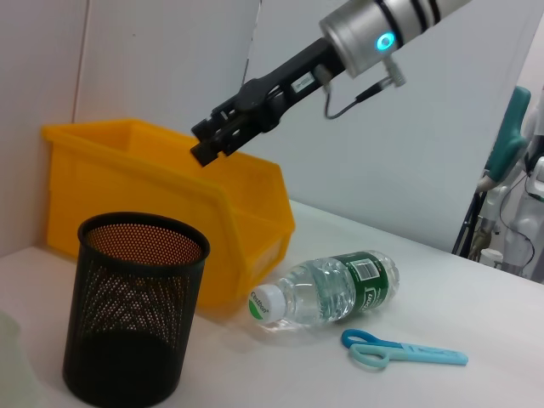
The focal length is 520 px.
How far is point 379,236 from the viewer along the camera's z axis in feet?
2.564

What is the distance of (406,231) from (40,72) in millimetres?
580

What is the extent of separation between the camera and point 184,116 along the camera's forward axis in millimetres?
716

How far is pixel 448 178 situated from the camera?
78.8cm

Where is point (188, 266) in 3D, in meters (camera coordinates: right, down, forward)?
(-0.047, 0.037, 0.315)

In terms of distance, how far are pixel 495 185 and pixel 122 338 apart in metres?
1.408

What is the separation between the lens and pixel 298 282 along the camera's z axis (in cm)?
45.0

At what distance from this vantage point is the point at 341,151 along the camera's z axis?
831 millimetres

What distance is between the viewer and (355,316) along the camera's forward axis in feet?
1.712

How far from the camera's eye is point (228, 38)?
761 millimetres

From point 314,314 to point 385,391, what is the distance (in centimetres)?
8.4

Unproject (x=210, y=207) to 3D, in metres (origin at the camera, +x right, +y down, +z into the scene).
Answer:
(-0.046, 0.001, 0.424)

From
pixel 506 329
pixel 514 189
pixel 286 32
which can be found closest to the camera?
pixel 506 329

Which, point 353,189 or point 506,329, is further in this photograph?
point 353,189

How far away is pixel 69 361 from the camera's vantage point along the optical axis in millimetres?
333

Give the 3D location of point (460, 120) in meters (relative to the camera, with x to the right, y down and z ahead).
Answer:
(0.285, -0.126, 0.765)

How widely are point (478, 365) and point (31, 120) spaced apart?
1.516 feet

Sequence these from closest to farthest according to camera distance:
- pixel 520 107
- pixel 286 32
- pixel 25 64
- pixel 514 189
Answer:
pixel 25 64 → pixel 286 32 → pixel 520 107 → pixel 514 189

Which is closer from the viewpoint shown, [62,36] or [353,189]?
[62,36]

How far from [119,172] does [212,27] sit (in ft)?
1.097

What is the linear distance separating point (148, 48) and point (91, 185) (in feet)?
0.641

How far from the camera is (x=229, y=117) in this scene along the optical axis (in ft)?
1.535

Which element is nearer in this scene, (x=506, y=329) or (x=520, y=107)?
(x=506, y=329)
